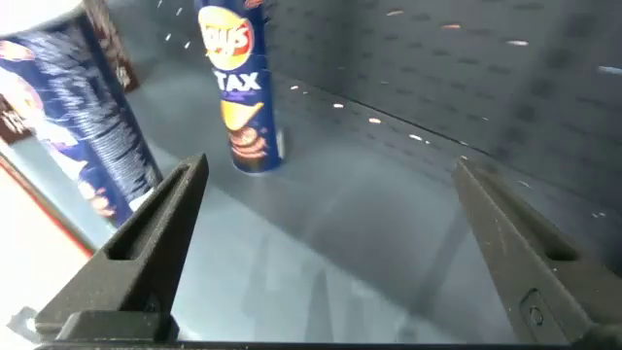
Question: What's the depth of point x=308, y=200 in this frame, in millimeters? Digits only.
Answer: 350

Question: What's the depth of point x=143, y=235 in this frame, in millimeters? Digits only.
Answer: 84

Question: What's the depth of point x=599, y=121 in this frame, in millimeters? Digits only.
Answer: 262

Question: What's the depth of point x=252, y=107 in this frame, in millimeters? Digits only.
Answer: 326

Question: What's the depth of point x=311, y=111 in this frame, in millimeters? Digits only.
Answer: 446

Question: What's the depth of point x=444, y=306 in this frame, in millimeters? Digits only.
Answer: 274

